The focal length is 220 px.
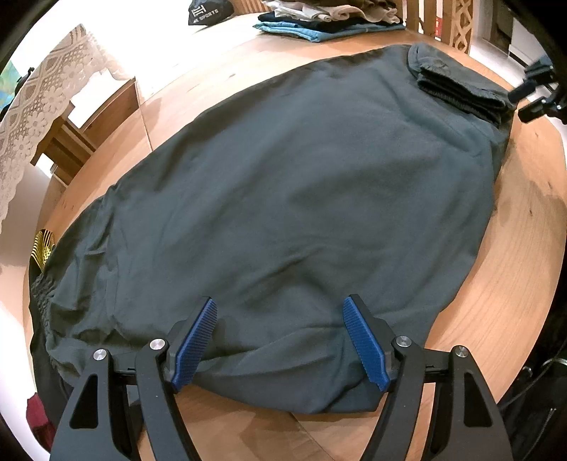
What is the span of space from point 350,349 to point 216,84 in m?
0.388

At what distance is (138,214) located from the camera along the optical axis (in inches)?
7.01

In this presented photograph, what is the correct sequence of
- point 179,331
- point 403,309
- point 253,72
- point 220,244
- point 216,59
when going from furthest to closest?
point 216,59 > point 253,72 > point 220,244 > point 403,309 > point 179,331

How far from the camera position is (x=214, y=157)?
0.183 meters

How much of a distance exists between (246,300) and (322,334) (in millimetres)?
49

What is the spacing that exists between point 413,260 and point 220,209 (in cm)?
14.0

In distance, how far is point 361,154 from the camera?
153mm

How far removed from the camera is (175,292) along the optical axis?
138 millimetres

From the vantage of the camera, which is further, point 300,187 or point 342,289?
point 300,187

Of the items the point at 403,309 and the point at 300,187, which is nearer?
the point at 403,309

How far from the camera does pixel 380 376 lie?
2.38 inches

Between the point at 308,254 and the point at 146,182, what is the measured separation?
181 mm

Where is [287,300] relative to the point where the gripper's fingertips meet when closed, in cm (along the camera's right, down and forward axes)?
(0.5, 0.0, -0.7)

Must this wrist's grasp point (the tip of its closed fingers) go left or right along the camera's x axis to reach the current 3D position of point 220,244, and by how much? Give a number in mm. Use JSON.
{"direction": "left", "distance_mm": 41}

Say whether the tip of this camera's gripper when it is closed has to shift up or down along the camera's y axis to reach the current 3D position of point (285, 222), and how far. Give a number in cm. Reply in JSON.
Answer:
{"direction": "up", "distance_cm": 4.7}

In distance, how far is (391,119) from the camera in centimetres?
16.3

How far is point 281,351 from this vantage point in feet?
0.351

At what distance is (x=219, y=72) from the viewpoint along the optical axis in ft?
0.992

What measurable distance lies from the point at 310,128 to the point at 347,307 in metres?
0.151

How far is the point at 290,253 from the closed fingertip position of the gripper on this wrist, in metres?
0.028

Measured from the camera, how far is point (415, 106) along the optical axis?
6.47 inches

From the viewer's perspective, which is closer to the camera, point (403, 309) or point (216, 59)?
point (403, 309)

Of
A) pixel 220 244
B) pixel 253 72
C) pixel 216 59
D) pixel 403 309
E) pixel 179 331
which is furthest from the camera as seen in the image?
pixel 216 59

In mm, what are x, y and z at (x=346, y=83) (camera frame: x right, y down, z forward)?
(77, -182, 193)

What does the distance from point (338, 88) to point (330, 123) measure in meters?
0.068

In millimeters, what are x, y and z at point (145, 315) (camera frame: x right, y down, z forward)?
(-97, 54, 128)

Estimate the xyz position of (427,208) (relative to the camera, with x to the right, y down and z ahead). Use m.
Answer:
(0.104, -0.023, 0.126)
